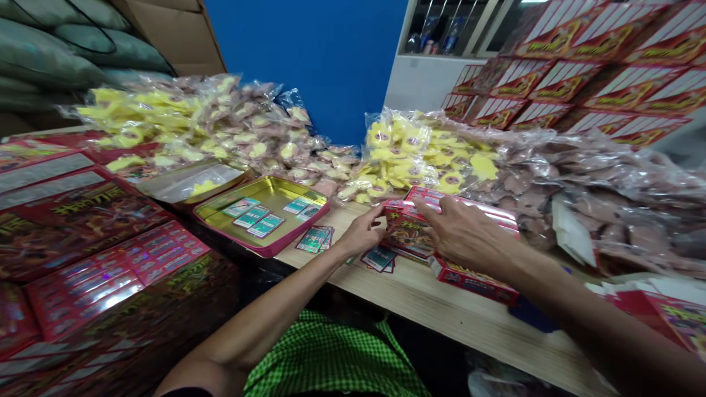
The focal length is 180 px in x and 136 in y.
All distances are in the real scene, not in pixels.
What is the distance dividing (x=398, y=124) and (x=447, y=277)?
0.491 metres

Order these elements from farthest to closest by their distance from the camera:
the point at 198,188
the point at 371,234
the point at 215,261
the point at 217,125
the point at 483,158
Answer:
the point at 217,125 > the point at 483,158 > the point at 198,188 > the point at 215,261 > the point at 371,234

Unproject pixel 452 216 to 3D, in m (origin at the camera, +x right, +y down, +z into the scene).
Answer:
(0.136, 0.033, 0.245)

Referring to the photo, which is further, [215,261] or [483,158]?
[483,158]

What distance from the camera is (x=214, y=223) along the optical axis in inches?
17.96

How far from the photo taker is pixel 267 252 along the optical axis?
14.86 inches

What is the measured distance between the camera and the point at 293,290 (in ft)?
0.836

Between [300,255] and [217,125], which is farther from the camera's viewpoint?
[217,125]

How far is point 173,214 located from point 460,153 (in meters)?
0.827

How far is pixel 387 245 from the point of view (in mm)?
418

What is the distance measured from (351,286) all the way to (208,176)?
1.715 feet

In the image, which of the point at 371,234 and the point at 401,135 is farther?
the point at 401,135

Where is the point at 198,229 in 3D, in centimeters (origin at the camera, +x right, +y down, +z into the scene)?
(-40.8, 11.1, 45.4)

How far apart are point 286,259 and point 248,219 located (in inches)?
7.11

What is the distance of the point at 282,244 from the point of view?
0.396m

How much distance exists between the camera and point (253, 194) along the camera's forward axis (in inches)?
22.49

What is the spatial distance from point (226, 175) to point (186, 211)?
0.182 m

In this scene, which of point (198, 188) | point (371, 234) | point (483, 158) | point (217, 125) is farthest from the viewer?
point (217, 125)

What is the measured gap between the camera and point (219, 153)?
0.594 m

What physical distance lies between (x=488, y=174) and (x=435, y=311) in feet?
1.597

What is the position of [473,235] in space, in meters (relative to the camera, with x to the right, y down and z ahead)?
(0.147, 0.060, 0.221)

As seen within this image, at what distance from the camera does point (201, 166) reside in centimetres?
56.4

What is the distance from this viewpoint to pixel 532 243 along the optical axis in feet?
1.687
